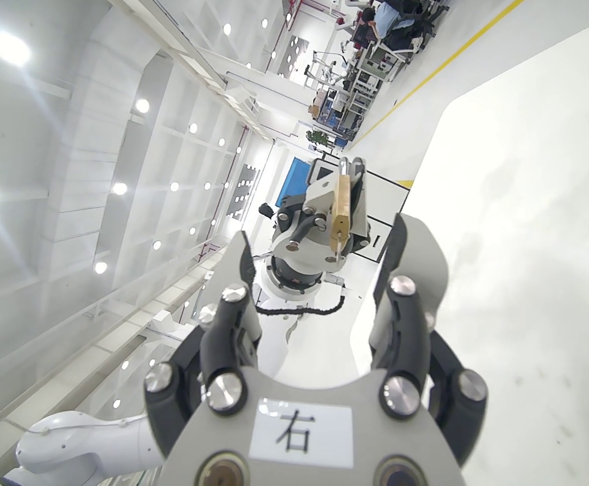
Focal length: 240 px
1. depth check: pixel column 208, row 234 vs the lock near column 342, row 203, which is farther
pixel column 208, row 234
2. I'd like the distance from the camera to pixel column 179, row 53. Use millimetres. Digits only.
2814
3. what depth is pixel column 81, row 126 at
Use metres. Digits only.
2.227
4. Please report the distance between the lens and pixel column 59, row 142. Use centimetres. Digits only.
210.2
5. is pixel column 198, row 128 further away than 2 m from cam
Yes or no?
yes
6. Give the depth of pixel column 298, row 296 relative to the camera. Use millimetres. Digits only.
282
